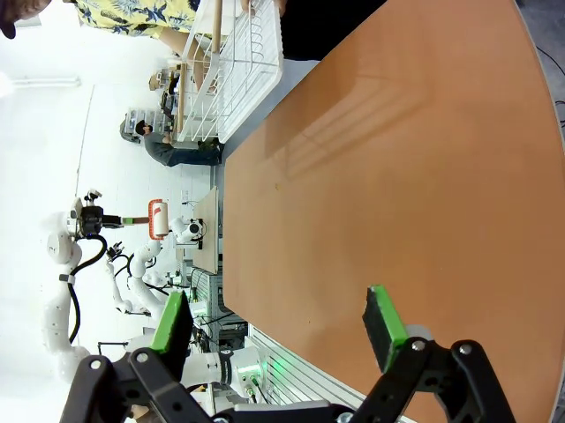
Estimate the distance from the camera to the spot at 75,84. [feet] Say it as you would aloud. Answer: ten feet
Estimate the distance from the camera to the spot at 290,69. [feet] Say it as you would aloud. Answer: eight feet
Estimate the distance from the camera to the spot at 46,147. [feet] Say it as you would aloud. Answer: ten feet
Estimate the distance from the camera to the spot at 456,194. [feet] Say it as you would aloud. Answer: one foot
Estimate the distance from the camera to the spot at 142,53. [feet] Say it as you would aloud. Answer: ten feet
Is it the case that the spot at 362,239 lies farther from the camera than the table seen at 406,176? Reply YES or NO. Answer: YES
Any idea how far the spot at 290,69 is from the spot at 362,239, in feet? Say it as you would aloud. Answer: eight feet
